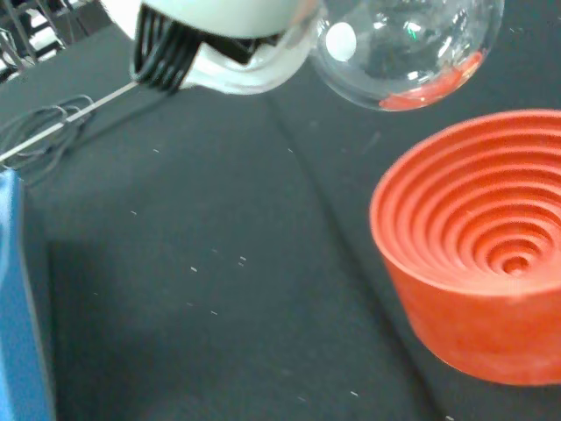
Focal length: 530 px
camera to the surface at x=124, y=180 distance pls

43.8 cm

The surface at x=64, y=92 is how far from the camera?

65.3 cm

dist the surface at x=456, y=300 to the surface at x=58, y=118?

53.0 cm

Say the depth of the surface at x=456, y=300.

18.3 cm

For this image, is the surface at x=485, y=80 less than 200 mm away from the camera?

no

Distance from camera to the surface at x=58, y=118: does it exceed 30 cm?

yes

